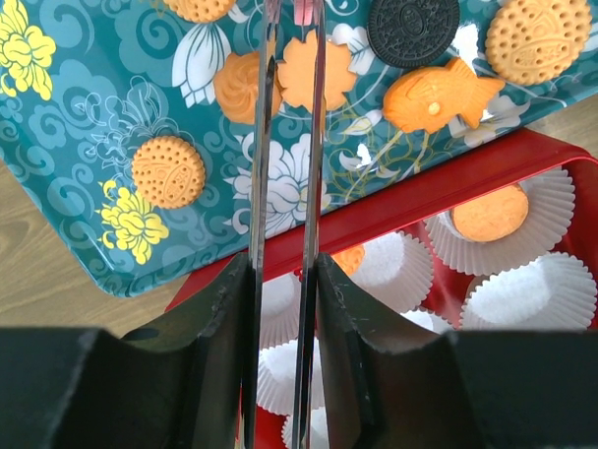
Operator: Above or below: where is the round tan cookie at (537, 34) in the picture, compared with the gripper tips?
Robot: The round tan cookie at (537, 34) appears above the gripper tips in the picture.
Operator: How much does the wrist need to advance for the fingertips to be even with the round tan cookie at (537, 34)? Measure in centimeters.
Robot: The round tan cookie at (537, 34) is 11.1 centimeters ahead.
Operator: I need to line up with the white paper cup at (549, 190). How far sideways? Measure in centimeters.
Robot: For the white paper cup at (549, 190): 15.0 centimeters to the right.
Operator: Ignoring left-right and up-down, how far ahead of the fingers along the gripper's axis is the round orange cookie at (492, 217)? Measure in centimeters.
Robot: That'd be 6.5 centimeters.
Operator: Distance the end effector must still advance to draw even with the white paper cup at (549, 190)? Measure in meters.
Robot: Still 0.065 meters.
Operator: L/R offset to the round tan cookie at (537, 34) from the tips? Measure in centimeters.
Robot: Something like 12.9 centimeters to the right.
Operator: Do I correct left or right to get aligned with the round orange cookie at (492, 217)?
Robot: The round orange cookie at (492, 217)? right.
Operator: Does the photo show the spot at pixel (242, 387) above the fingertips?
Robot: No.
